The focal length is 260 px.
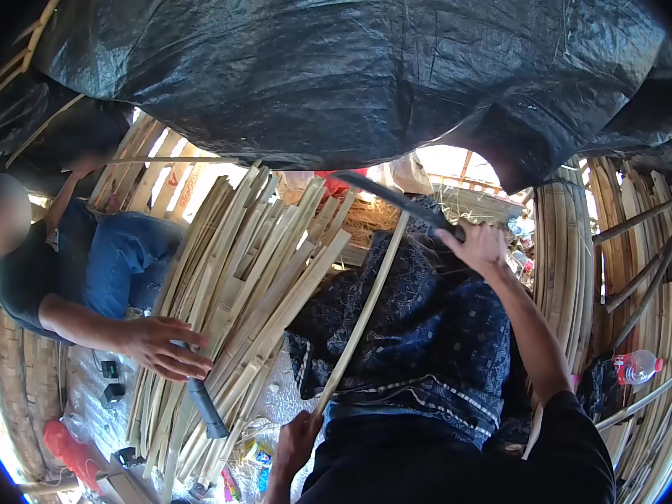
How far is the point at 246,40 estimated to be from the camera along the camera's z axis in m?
0.324

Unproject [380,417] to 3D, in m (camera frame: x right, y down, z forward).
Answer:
(0.078, 0.293, 0.385)

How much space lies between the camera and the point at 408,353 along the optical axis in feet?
1.527

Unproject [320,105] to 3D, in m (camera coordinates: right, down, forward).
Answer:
(-0.037, -0.334, 0.521)

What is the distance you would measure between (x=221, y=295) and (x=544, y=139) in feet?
2.928

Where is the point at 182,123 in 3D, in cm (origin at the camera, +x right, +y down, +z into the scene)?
(-41.7, -34.9, 54.4)

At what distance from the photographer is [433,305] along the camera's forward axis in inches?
20.39

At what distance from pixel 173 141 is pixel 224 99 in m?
0.511

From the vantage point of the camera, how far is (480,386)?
399 mm

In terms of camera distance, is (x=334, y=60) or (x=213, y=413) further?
(x=213, y=413)

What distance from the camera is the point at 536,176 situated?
1.763 ft

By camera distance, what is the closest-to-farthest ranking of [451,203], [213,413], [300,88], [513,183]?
[300,88]
[213,413]
[513,183]
[451,203]

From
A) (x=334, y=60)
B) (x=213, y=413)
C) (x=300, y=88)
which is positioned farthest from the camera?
(x=213, y=413)

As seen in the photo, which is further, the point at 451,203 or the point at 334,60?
the point at 451,203

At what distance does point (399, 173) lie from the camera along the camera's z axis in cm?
98.1

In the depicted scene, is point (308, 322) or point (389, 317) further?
point (308, 322)

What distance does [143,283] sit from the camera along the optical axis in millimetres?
714

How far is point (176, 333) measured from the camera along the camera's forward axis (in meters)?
0.310

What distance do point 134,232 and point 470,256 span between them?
80.1 cm

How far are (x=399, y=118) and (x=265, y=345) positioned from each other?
623 mm

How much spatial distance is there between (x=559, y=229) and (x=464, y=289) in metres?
0.318

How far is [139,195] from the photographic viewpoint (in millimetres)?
690

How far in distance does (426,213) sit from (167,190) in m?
0.953
